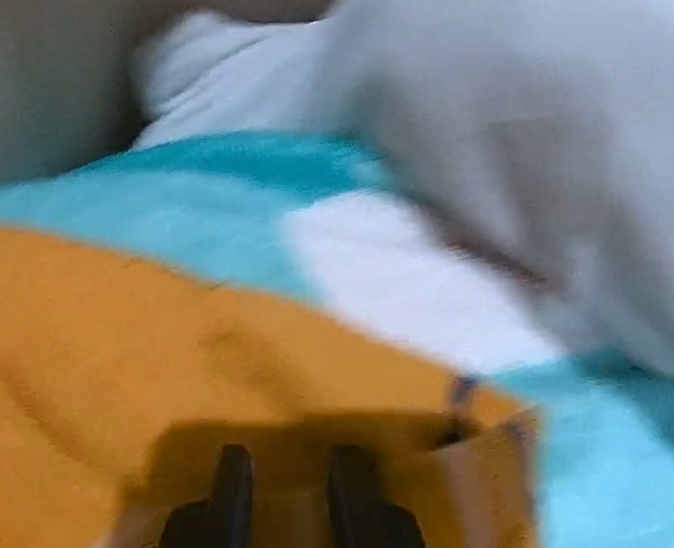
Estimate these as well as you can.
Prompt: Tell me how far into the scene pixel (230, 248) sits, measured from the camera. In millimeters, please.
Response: Roughly 166 mm.

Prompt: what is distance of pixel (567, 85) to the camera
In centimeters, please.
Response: Roughly 10.8 cm.

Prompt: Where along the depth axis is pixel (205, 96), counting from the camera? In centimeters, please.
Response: Roughly 20.7 cm.

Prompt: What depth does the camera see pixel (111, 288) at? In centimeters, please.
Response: Roughly 14.3 cm.

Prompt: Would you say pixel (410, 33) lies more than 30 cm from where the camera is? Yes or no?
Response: No.

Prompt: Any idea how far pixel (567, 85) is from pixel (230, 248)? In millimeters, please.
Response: Roughly 108 mm.

